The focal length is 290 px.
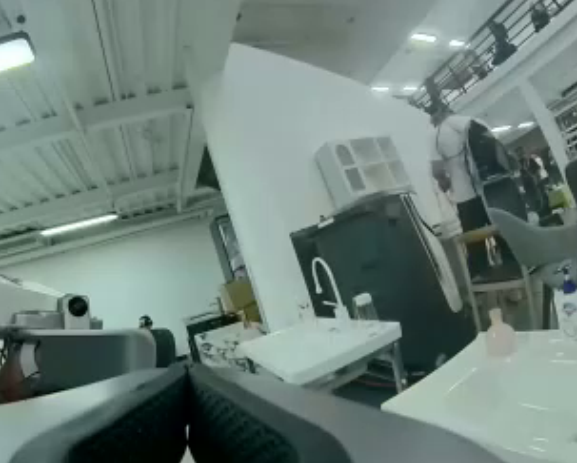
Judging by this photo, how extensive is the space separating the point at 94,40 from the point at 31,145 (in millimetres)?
1104

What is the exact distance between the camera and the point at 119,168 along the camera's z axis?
3013mm

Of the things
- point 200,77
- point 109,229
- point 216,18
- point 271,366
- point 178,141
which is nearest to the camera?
point 271,366

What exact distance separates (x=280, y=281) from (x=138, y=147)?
2.243 meters

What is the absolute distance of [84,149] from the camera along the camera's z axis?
2.262 metres

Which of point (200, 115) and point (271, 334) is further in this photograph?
point (200, 115)

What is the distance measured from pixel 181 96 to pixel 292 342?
2.135 metres

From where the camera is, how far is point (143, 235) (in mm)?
3864

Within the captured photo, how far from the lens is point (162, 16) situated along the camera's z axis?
1511 mm

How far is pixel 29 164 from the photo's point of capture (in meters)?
2.118

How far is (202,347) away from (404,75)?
778.4 cm

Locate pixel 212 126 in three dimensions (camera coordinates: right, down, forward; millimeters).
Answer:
(-517, -762, 1954)

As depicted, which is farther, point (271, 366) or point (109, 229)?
point (109, 229)

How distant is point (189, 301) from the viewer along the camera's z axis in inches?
153.25

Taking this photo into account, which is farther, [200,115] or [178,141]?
[178,141]

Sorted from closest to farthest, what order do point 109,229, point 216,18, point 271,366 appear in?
point 271,366 → point 216,18 → point 109,229

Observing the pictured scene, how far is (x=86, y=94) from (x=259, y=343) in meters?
2.254

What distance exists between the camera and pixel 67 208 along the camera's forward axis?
300.7cm

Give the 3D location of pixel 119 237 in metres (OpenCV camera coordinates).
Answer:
(-2.445, 0.098, 3.703)

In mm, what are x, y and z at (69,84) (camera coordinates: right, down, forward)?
(-1571, -1150, 1588)

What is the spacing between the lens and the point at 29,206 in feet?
9.152

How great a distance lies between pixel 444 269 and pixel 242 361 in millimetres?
1328

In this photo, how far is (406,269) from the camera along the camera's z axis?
5.306 ft
